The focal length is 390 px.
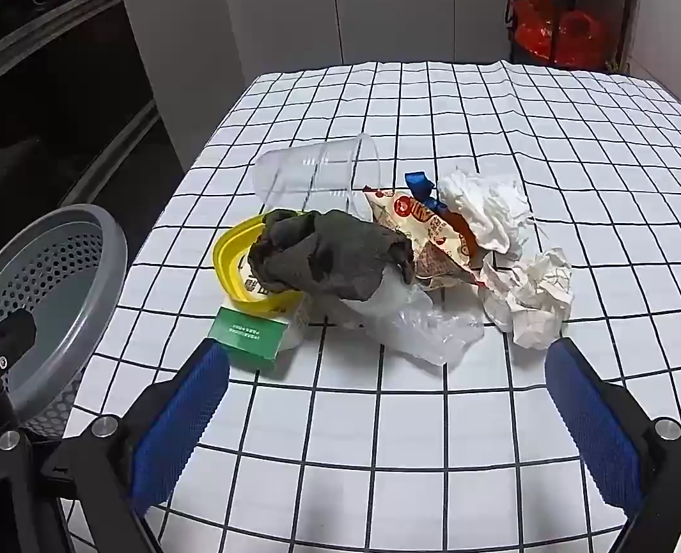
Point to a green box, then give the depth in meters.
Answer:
(251, 338), 0.235 meters

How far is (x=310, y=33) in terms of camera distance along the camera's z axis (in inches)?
41.35

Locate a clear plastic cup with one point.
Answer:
(315, 175)

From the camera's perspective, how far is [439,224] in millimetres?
259

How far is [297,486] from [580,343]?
193 millimetres

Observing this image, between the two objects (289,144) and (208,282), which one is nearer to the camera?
(208,282)

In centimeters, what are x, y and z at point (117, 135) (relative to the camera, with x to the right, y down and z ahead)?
(-45.1, -26.4, 65.5)

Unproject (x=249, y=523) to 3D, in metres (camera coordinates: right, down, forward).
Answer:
(-0.054, 0.137, 0.182)

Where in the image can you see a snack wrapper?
(430, 236)

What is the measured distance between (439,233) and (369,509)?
0.589 ft

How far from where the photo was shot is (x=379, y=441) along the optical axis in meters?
0.205

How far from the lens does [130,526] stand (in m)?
0.049

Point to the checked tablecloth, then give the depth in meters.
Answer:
(609, 165), 0.322 meters

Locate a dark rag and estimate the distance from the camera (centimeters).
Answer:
[328,255], 19.5 centimeters

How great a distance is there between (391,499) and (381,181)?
0.869ft

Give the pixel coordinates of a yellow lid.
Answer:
[232, 264]

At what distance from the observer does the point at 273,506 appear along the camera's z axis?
188mm

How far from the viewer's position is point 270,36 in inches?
42.13

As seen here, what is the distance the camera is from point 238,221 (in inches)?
13.64

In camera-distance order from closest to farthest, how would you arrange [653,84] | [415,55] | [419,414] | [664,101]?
[419,414]
[664,101]
[653,84]
[415,55]

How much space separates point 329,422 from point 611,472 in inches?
6.82

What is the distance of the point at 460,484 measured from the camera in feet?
0.591

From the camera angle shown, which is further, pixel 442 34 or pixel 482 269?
pixel 442 34
